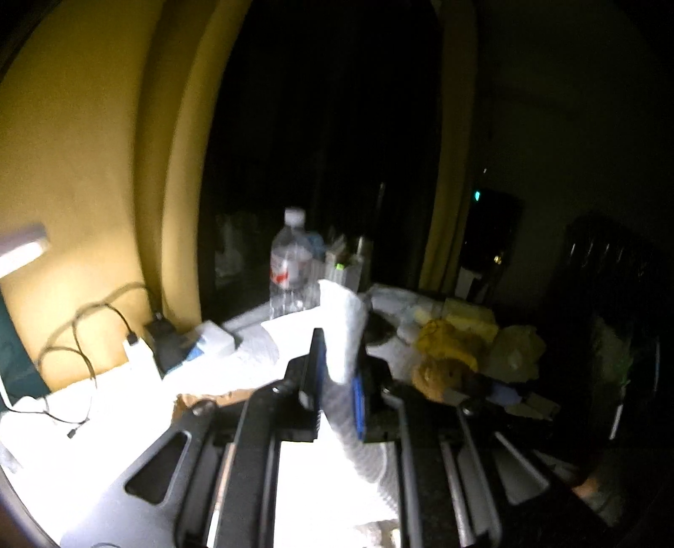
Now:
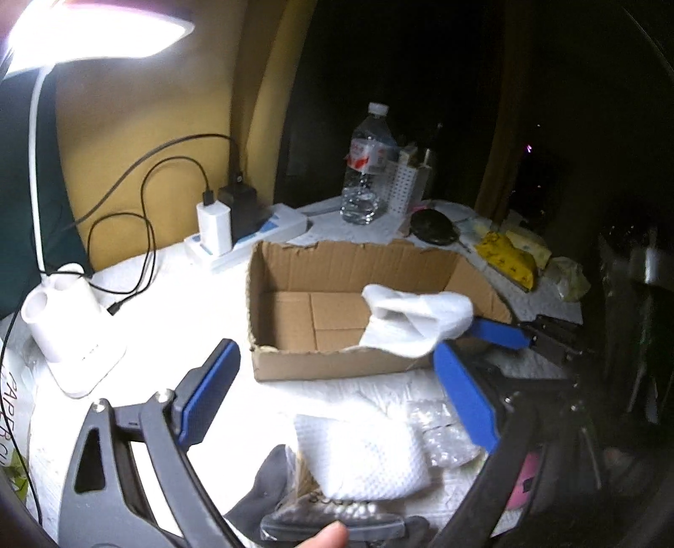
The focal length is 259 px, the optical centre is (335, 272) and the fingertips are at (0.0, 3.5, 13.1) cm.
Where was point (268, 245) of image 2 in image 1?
[187, 396]
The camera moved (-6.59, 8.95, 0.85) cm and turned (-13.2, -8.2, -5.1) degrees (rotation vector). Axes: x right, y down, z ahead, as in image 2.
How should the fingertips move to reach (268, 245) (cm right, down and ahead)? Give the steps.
In image 1: (187, 396)
Lens distortion: too large to triangulate
Estimated depth ≈ 25.4 cm
Right of the camera = (x - centre x) * depth / focal length = (268 - 335) * 25.4 / 259 = -6.6 cm
Down from the camera = (y - centre y) * depth / focal length = (245 - 272) * 25.4 / 259 = -2.6 cm
Offset = (right, down, depth) - fingertips = (-6.6, -2.6, 25.4) - (0.0, 3.5, 13.1) = (-6.6, -6.1, 12.3) cm
Would the fingertips close on that exact spot? no
